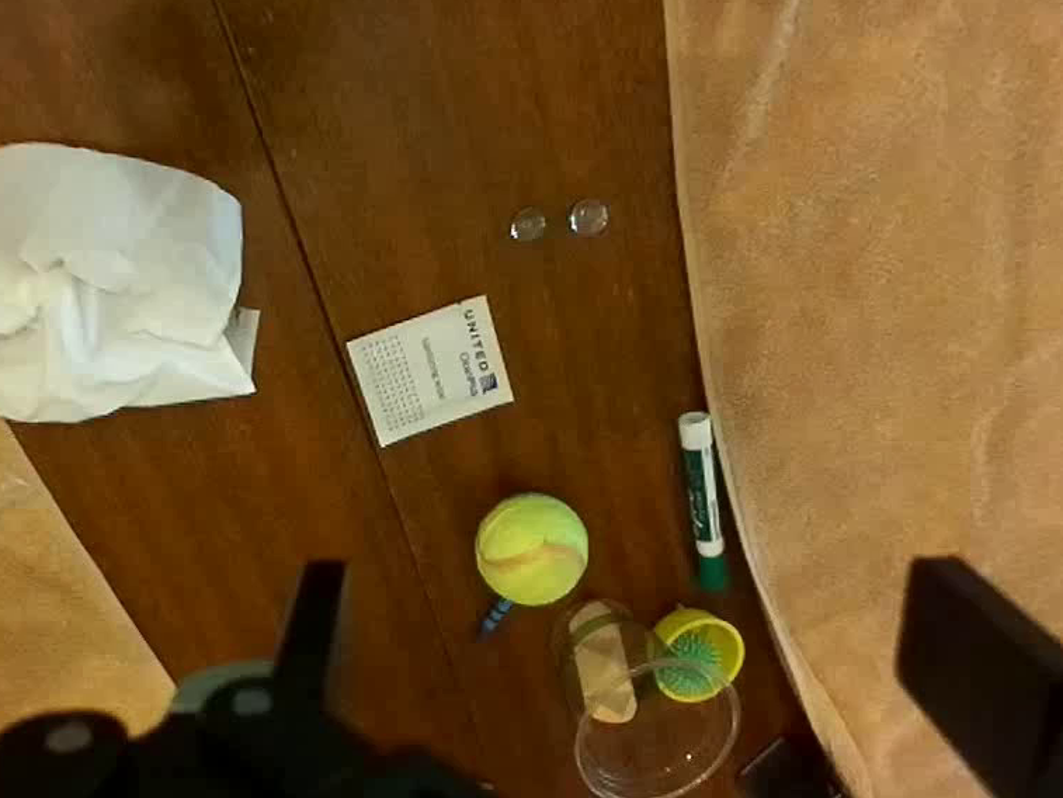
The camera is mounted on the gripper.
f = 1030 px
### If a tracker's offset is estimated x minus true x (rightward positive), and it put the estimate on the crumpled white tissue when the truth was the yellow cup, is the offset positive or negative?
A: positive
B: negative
B

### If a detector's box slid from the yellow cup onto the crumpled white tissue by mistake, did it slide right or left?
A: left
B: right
A

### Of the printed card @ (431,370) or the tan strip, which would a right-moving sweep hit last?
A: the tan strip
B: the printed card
A

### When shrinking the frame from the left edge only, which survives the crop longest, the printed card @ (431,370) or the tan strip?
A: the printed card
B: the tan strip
B

